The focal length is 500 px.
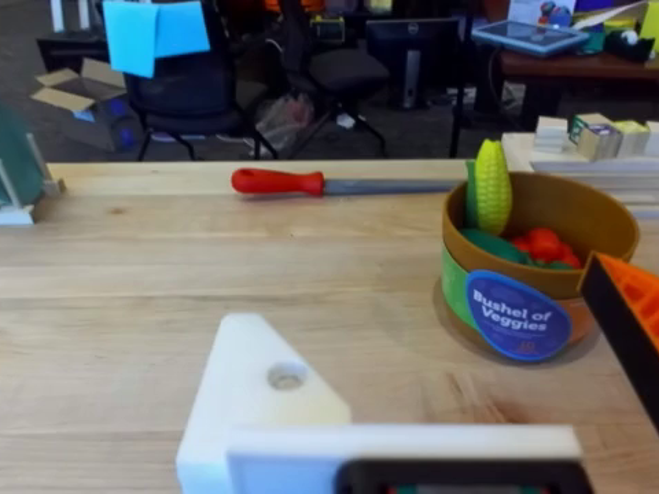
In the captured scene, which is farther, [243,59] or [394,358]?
[243,59]

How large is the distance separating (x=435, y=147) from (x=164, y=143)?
58.93 inches

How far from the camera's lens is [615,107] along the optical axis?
294.5 centimetres

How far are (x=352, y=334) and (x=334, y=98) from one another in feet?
6.977

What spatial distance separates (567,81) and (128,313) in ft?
4.496

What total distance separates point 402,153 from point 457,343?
2406 mm

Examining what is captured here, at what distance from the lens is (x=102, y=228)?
547mm

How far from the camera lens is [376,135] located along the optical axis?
271.7cm

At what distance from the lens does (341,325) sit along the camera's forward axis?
0.414 meters

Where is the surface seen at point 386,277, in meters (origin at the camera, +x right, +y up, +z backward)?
(0.053, -0.029, -0.462)

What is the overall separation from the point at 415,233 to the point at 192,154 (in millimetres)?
2222

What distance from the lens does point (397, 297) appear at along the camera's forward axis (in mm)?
440

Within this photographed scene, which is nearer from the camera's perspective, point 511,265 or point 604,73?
point 511,265

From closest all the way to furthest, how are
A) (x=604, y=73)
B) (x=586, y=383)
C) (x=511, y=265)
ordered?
(x=511, y=265)
(x=586, y=383)
(x=604, y=73)

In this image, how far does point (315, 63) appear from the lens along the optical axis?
2459 millimetres

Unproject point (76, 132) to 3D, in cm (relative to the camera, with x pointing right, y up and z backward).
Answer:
(-145.1, 65.7, -293.5)

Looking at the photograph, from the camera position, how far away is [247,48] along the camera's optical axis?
8.547 feet

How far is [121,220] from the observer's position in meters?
0.562

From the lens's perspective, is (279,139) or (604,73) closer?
(604,73)

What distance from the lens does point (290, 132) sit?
262.7 centimetres

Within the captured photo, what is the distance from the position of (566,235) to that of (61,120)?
3280 millimetres

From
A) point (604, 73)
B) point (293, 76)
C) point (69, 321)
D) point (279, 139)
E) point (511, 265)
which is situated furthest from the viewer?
point (279, 139)

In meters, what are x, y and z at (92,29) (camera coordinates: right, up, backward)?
(-1.525, 1.404, -3.301)
